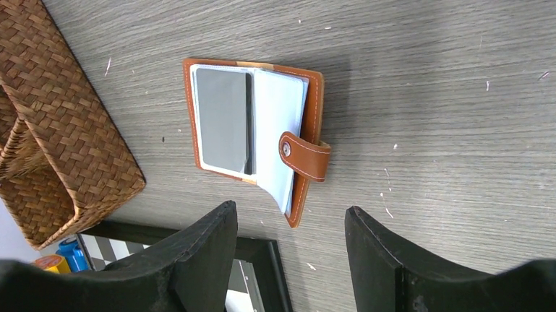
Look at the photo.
9 centimeters forward along the gripper axis — would that still leave it short of the brown wicker basket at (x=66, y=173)? (yes/no)
yes
Should the end effector go left or right so it's aligned with the brown wicker basket?
left
